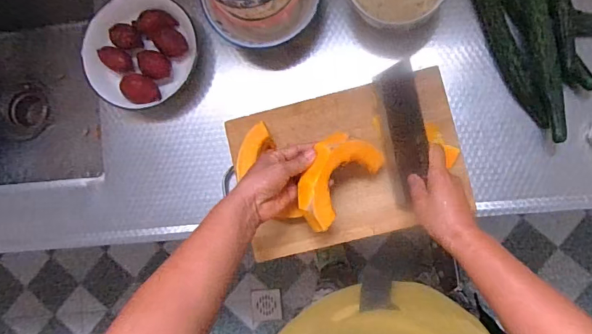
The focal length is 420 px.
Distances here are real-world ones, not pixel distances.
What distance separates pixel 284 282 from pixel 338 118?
0.938 m

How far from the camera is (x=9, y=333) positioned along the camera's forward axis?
5.475 feet

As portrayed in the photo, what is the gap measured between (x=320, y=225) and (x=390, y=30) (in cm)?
29.0

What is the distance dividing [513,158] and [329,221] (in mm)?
292

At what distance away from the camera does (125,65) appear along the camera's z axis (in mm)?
699

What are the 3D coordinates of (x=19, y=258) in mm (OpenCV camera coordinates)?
(-986, 331, 1609)

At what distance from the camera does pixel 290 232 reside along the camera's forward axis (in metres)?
0.619

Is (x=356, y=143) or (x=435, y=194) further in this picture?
(x=356, y=143)

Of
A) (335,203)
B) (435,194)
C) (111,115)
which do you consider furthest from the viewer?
(111,115)

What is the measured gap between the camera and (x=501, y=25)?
589 mm

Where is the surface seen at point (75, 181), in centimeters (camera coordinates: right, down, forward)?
(-35.5, 2.4, 72.0)

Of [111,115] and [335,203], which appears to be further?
[111,115]

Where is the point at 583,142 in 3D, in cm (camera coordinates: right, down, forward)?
(41.4, -3.5, 56.9)

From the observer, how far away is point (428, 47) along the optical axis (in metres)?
0.633

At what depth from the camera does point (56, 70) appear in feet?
3.260

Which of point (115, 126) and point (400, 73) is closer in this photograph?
point (400, 73)

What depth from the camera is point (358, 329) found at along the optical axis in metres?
0.326

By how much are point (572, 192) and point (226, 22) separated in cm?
56.3

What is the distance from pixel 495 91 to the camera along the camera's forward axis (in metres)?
0.600

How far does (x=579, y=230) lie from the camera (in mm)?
1229

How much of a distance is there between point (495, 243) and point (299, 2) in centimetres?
43.5

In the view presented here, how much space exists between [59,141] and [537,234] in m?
1.319

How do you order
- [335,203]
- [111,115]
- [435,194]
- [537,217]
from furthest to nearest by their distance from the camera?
[537,217] → [111,115] → [335,203] → [435,194]
